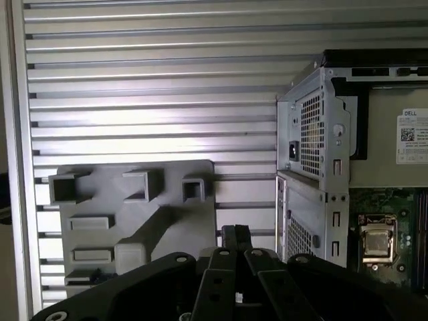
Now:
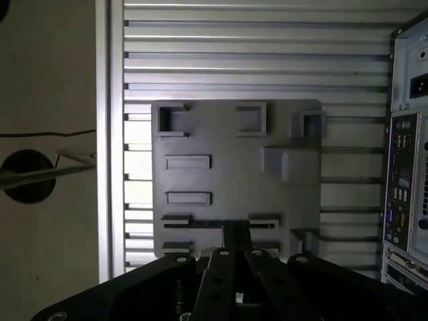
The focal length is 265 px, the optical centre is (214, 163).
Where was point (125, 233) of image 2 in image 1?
[41, 286]
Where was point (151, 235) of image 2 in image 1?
[64, 287]
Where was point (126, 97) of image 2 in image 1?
[35, 163]
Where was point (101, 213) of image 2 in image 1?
[18, 269]
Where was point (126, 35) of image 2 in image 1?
[31, 107]
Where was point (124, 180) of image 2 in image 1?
[39, 238]
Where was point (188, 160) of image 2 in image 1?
[90, 221]
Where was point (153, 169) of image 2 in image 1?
[61, 228]
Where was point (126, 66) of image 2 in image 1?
[33, 135]
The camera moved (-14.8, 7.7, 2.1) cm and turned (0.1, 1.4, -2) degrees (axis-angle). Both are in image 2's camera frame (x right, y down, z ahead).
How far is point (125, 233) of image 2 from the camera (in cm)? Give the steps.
In image 1: (41, 286)
Lens distortion: small
Without the rotation = (41, 286) rotated by (-0.1, -1.4, 2) degrees = (27, 282)
Parallax in x = 27 - 125 = -98 px
Pixels from centre = 27 - 214 = -187 px
Depth = (focal length * move right - pixels from centre * move ahead) / parallax = (265 * (-14.8) - (-187) * 2.1) / (-98) = (-3922 - (-392.7)) / (-98) = -3529.3 / (-98) = 36.0 cm
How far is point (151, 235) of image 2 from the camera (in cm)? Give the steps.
In image 1: (64, 287)
Lens distortion: small
Without the rotation = (64, 287) rotated by (-0.1, -1.4, 2) degrees = (51, 284)
Parallax in x = 51 - 151 = -100 px
Pixels from centre = 51 - 214 = -163 px
Depth = (focal length * move right - pixels from centre * move ahead) / parallax = (265 * (-14.8) - (-163) * 2.1) / (-100) = (-3922 - (-342.3)) / (-100) = -3579.7 / (-100) = 35.8 cm
